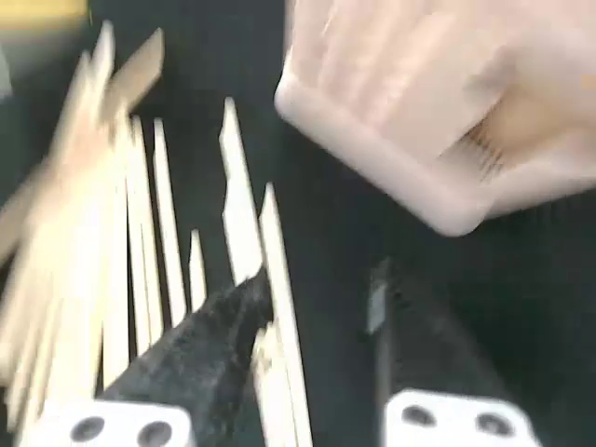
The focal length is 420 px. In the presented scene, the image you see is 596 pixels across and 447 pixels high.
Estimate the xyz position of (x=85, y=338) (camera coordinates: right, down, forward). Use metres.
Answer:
(-0.108, 0.056, 0.206)

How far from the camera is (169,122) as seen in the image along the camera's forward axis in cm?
23.4

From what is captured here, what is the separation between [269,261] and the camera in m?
0.227

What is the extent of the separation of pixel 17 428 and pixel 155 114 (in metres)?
0.171

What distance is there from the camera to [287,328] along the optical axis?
0.223m

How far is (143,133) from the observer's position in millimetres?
231

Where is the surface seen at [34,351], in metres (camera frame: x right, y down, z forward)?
(-0.128, 0.060, 0.198)

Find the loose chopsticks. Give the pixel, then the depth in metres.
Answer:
(244, 199), 0.231 metres

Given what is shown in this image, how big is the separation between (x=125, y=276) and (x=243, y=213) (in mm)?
68

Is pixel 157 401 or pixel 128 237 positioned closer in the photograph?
pixel 157 401

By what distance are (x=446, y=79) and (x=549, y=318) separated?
16.4cm

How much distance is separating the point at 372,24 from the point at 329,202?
0.102m

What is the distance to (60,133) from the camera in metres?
0.226

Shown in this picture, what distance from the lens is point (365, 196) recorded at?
240mm

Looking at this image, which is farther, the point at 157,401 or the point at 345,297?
the point at 345,297

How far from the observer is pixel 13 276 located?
8.31 inches

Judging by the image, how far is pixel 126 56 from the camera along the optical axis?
9.34 inches
